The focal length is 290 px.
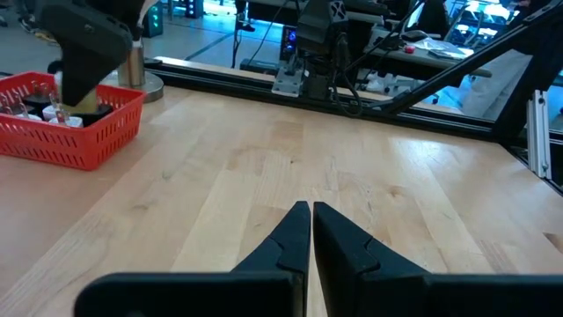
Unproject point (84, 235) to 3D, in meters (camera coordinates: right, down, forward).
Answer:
(-0.162, 0.060, 0.231)

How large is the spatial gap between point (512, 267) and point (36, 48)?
4.111 meters

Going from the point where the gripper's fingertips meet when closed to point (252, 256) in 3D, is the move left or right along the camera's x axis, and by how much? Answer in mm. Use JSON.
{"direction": "left", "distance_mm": 17}

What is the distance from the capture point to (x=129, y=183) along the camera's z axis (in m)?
0.291

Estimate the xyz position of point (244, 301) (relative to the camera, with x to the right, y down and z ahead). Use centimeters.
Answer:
(-0.5, 1.8, 3.6)

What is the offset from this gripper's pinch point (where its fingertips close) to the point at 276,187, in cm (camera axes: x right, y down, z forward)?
(-1.8, 1.1, 21.2)

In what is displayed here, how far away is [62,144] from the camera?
27.3cm

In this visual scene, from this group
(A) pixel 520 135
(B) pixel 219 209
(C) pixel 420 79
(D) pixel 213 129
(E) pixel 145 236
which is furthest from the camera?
(C) pixel 420 79

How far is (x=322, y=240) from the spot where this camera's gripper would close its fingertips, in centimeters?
2.2

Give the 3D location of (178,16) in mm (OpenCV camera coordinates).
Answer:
(-1702, -2339, 4561)

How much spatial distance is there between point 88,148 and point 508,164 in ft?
1.948

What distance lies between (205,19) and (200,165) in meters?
4.911

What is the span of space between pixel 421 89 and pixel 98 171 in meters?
0.504

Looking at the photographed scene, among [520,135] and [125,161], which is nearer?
[125,161]

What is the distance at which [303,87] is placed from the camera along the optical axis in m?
0.549

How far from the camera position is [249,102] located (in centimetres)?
52.0

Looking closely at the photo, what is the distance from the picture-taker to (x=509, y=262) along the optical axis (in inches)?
10.89

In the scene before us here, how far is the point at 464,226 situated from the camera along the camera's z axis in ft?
1.024

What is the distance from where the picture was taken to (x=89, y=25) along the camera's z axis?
19.5 centimetres

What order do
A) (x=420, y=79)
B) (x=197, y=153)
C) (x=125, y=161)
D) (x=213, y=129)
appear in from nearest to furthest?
(x=125, y=161) < (x=197, y=153) < (x=213, y=129) < (x=420, y=79)

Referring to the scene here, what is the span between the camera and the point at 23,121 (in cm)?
25.9

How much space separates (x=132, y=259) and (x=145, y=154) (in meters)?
0.152

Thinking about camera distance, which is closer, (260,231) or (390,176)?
(260,231)

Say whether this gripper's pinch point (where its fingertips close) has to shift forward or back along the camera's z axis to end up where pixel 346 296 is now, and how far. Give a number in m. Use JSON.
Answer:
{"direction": "back", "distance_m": 0.041}

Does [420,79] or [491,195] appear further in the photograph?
[420,79]

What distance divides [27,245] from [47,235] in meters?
0.013

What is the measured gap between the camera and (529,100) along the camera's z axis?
0.486 meters
